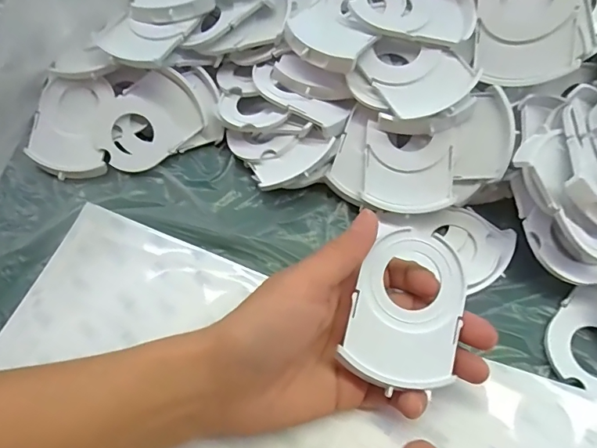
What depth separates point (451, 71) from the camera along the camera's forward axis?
0.28 m

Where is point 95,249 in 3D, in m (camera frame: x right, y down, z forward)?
(-0.133, 0.017, 0.280)

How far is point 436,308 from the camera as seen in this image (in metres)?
0.22

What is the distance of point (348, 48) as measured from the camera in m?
0.27

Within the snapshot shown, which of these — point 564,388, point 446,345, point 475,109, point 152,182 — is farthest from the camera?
point 152,182

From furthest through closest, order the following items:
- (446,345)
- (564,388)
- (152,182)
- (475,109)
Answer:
(152,182)
(475,109)
(564,388)
(446,345)

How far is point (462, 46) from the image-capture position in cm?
29.0

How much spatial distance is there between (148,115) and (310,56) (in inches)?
4.90

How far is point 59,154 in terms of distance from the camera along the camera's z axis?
1.021 ft

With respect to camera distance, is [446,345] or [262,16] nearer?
[446,345]

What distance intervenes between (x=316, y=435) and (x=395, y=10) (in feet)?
0.86

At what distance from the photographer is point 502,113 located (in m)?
0.28

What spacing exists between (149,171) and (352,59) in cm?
16.1

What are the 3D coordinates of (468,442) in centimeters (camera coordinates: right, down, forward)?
(8.7, 11.2, 23.2)

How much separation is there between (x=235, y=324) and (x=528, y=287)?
18.8 cm

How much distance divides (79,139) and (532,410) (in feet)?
1.09

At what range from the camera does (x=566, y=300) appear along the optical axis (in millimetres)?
274

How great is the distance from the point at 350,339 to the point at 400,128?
13.7 centimetres

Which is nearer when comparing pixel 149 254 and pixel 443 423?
pixel 443 423

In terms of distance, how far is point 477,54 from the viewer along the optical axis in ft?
0.94

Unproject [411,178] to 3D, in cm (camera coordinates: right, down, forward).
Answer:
(7.2, -2.9, 28.6)

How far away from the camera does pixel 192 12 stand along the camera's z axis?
1.002 ft

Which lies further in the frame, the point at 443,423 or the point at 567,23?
the point at 567,23
